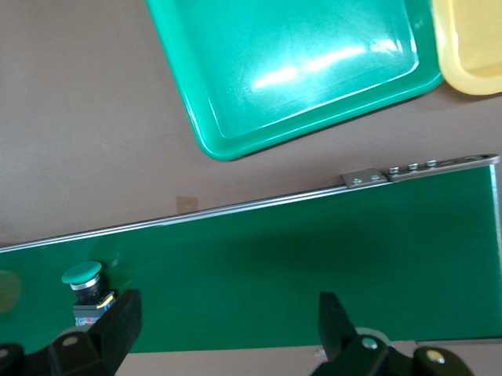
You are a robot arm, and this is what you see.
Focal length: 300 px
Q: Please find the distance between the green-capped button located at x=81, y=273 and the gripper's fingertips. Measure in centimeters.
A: about 24 cm
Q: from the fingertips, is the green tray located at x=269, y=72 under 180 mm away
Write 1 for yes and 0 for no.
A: 0
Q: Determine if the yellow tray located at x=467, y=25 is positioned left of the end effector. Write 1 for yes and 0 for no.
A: 0
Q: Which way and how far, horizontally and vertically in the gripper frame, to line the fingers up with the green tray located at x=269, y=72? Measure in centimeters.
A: 3 cm to the right, 16 cm up
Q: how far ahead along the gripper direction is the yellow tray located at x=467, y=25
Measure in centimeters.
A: about 13 cm
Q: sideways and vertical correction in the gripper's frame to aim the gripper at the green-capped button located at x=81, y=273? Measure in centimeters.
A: 17 cm to the left, 5 cm down
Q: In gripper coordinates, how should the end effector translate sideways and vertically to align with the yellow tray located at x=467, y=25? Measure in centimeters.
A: 20 cm to the right, 19 cm up
